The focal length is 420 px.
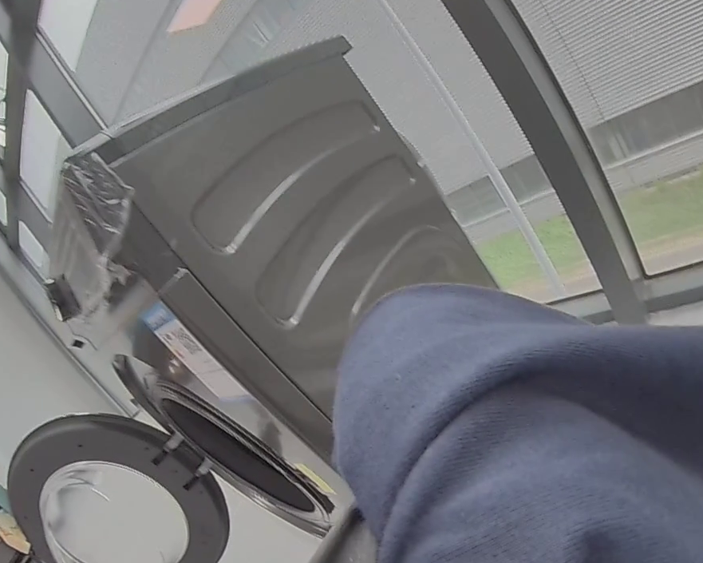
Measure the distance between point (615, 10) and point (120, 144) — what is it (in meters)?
0.823

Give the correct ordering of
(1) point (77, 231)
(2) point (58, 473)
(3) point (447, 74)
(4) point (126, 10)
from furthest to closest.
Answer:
(4) point (126, 10), (3) point (447, 74), (2) point (58, 473), (1) point (77, 231)

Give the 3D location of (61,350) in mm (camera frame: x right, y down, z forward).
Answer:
(-2803, 653, 3553)

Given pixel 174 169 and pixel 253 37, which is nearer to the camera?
pixel 174 169

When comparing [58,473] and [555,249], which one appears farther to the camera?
[555,249]

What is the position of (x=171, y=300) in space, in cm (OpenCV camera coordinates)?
(-13.6, 1.4, 30.2)

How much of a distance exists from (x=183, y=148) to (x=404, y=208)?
271mm

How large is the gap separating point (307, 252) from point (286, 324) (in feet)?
0.241

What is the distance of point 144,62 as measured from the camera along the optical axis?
124.7cm

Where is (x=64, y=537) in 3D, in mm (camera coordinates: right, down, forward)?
(-585, 505, 658)

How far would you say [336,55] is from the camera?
1.623 feet

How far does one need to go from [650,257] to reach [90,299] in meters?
1.087

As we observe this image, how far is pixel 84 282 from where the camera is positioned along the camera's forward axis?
1.167 feet

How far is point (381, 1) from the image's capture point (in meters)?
0.776

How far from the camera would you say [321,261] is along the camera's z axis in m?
0.398

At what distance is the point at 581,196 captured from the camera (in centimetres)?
70.3

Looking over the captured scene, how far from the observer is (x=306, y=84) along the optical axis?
445mm

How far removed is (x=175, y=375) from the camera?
0.408 metres

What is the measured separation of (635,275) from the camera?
2.590 feet

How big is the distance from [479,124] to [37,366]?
426.4 centimetres

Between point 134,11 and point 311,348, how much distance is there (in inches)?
54.13

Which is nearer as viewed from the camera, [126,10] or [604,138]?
[604,138]

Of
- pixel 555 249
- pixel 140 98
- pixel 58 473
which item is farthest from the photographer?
pixel 140 98
